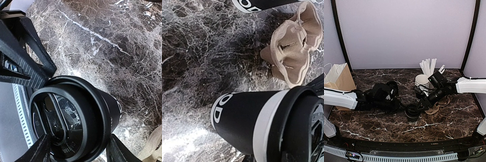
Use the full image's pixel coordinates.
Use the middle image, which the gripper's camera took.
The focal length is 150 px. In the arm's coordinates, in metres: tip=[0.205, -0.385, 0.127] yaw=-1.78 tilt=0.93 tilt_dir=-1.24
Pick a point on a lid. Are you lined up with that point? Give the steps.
Lid: pixel (302, 128)
Where the gripper would land if it went straight down: (264, 158)
Offset right in the picture: about 0.019 m
Offset up in the picture: about 0.020 m
Picture right, in the arm's axes = (cos(yaw), sin(yaw)) = (cos(-1.78), sin(-1.78)) = (-0.208, -0.978)
Picture up, in the arm's axes = (-sin(yaw), cos(yaw)) = (0.978, -0.208)
Move = offset right * picture right + offset up * picture up = 0.019 * (-0.208, -0.978) + 0.020 * (0.978, -0.208) = (0.016, -0.023) m
Goal = tip + move = (0.205, -0.385) + (0.016, -0.023) = (0.221, -0.408) m
Distance to move = sqrt(0.016^2 + (-0.023)^2) = 0.028 m
Lined up (within 0.02 m)? 0.028 >= 0.02, so no
